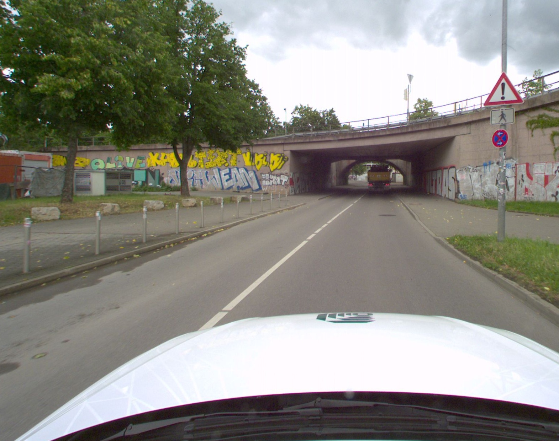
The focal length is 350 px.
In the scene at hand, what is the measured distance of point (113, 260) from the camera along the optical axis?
26.1ft

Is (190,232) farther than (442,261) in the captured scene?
Yes

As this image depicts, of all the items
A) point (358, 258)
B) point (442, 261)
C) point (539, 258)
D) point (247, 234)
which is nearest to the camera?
point (539, 258)

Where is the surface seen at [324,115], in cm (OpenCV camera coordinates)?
(845, -1897, 6131)

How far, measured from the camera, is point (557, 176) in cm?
1469

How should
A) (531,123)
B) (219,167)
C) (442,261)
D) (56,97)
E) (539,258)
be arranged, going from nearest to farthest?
(539,258), (442,261), (56,97), (531,123), (219,167)

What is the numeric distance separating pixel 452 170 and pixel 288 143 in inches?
653

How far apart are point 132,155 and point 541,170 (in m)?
39.4

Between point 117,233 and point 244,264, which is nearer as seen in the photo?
point 244,264

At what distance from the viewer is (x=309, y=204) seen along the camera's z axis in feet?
80.8

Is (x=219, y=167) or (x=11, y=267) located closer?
(x=11, y=267)

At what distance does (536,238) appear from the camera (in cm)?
706

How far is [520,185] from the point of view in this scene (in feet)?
55.3

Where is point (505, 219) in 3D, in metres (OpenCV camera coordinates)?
(8.27, 0.02, 11.43)

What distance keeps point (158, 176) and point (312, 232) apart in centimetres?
3339

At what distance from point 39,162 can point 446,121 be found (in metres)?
28.2

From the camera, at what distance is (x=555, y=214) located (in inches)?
462

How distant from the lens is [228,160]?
1480 inches

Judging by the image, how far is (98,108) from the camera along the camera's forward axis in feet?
46.2

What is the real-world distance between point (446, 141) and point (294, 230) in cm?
1914

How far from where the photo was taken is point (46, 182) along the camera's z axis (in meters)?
22.6

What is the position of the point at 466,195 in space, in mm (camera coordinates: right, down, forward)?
(12176, -1482, 20692)

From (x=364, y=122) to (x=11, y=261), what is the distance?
87.9ft
